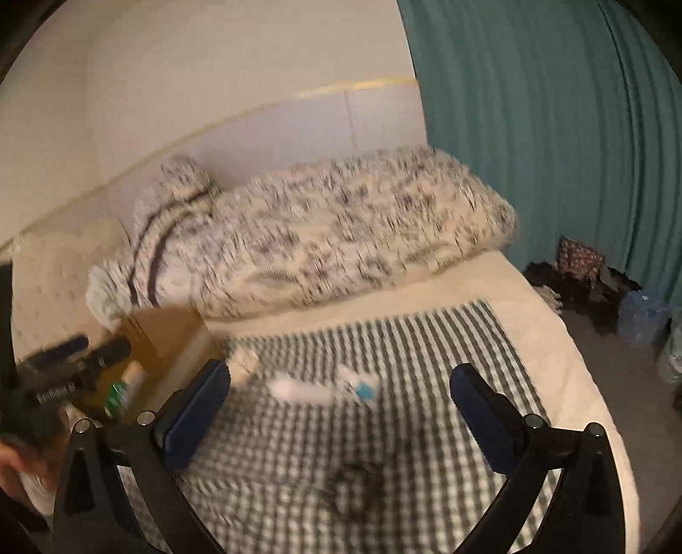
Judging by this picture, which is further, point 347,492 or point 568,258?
point 568,258

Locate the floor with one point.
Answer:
(603, 361)

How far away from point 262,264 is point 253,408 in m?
0.314

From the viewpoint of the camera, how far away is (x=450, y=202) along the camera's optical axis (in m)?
0.614

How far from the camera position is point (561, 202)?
3.761ft

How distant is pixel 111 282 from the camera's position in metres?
0.677

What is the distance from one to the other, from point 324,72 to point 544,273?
1664 millimetres

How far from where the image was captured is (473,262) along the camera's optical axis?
2.000ft

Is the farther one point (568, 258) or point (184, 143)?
point (568, 258)

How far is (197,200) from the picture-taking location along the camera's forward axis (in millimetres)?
834

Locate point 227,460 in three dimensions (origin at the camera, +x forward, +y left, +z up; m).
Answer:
(0.292, 0.165, -0.266)

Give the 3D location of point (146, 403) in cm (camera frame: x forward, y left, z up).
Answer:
(25.1, 25.8, -16.5)

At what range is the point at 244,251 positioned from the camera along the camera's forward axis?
1.931 feet

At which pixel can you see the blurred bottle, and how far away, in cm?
(302,390), 36.8 cm

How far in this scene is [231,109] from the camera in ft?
3.399

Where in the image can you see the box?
(169, 337)

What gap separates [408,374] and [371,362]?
68mm

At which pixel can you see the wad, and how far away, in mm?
[244, 362], 439 mm

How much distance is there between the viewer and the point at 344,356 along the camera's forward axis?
0.444 m

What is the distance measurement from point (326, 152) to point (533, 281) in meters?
1.399

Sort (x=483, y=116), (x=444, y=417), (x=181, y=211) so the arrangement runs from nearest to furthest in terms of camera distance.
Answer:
(x=444, y=417)
(x=181, y=211)
(x=483, y=116)
